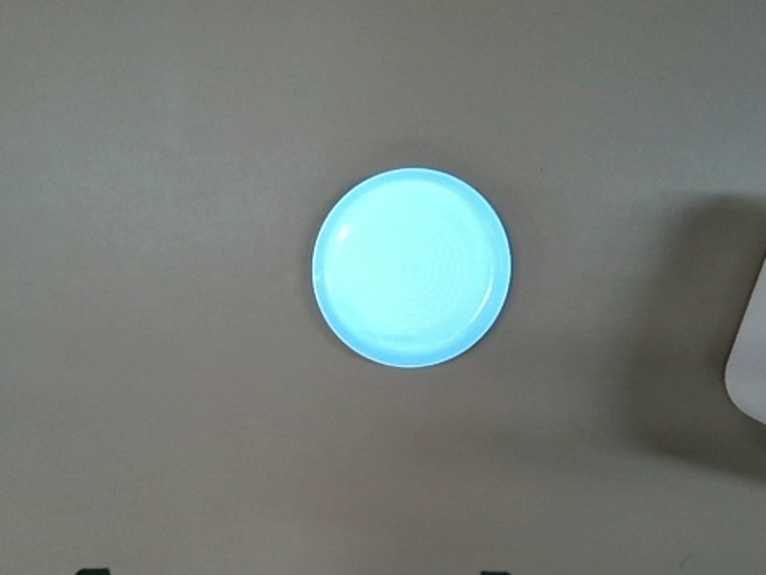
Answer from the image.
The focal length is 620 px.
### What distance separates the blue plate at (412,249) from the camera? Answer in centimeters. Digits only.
59.6

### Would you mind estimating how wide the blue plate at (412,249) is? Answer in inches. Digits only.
7.3

